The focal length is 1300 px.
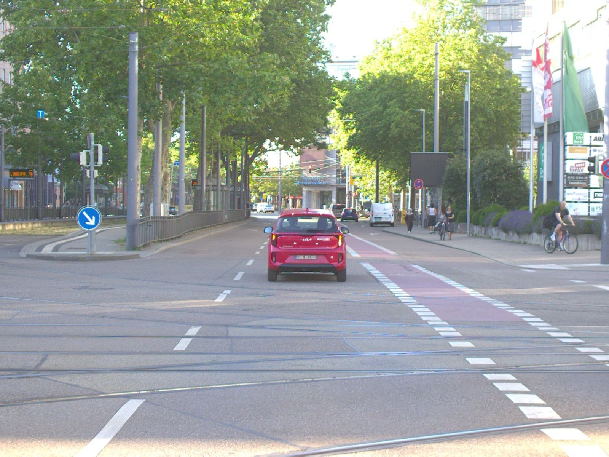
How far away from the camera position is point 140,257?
35135 mm

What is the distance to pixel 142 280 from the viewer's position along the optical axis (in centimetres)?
2614

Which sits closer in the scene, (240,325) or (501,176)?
(240,325)

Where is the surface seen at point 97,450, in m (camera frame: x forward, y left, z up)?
(8.30, 1.31, -1.40)

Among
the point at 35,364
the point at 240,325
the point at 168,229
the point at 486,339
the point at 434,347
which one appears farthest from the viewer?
the point at 168,229

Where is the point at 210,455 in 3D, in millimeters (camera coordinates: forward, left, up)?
(8173, 590, -1411)

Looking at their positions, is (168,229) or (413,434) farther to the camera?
(168,229)

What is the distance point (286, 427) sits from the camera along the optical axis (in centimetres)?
915

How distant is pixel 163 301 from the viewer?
21.0m

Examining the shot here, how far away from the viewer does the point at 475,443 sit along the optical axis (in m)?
8.76

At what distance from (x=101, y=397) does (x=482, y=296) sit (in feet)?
45.5

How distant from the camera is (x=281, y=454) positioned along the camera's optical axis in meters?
8.29

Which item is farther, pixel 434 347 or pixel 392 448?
pixel 434 347

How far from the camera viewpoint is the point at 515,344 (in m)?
15.2

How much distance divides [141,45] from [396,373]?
97.3 feet

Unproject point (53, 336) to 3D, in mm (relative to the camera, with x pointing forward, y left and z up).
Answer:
(15198, 2919, -1252)

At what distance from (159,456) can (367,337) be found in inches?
302

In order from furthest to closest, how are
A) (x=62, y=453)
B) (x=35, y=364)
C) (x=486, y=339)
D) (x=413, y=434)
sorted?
(x=486, y=339) > (x=35, y=364) > (x=413, y=434) > (x=62, y=453)

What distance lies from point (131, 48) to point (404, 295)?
2141 centimetres

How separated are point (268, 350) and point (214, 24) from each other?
28903 mm

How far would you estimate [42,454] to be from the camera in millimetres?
8098

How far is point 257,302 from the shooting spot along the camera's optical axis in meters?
21.0

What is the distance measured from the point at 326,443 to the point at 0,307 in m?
11.6
